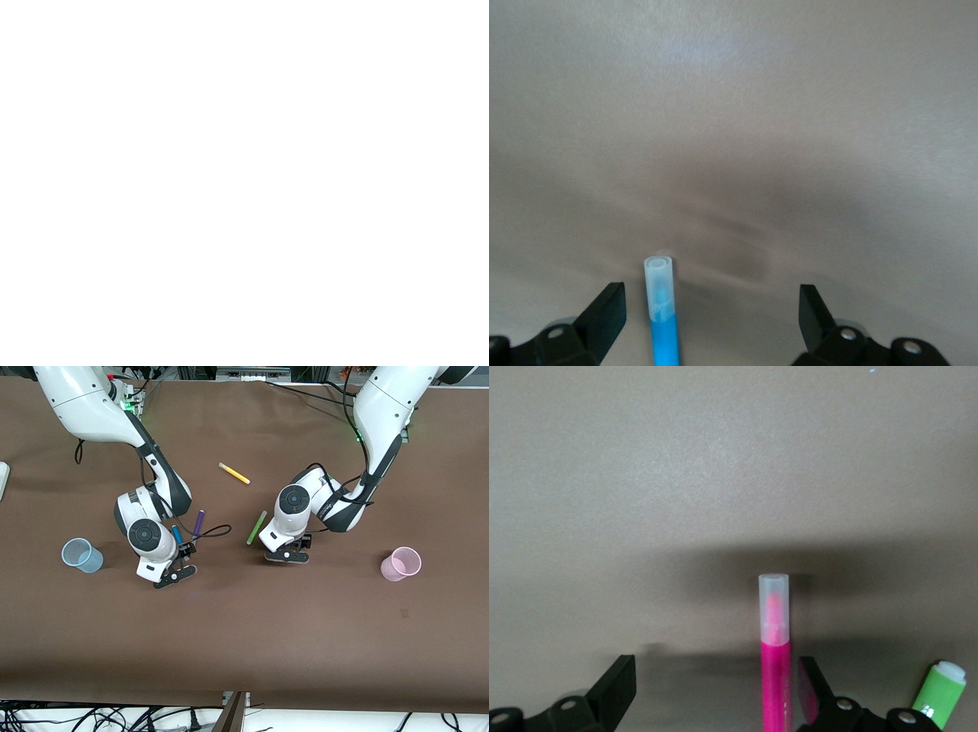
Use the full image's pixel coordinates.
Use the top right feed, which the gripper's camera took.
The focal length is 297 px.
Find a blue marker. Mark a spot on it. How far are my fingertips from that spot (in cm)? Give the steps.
Where the fingertips would meet: at (715, 291), depth ≈ 16.4 cm
Blue marker: at (663, 313), depth ≈ 17.3 cm
Forward = object depth - fingertip depth = 17.3 - 16.4 = 0.9 cm
Right of the fingertips ≈ -3.2 cm
Down from the fingertips ≈ 1.6 cm
Distance = sqrt(forward^2 + right^2 + down^2) = sqrt(0.9^2 + (-3.2)^2 + 1.6^2) = 3.7 cm
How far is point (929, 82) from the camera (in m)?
0.147
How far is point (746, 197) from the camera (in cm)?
16.4
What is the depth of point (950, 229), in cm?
16.6
